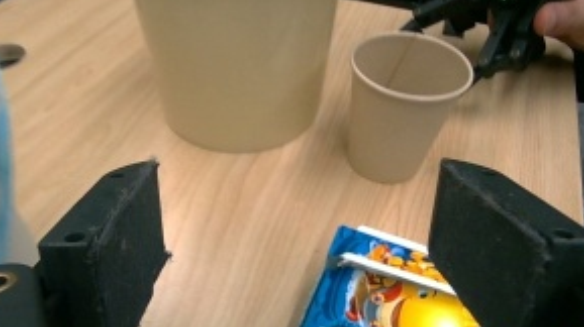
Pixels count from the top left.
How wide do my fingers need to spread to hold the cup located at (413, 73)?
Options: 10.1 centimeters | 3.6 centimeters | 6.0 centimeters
6.0 centimeters
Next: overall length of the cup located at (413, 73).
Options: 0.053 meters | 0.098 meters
0.098 meters
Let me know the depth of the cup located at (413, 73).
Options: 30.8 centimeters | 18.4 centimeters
30.8 centimeters
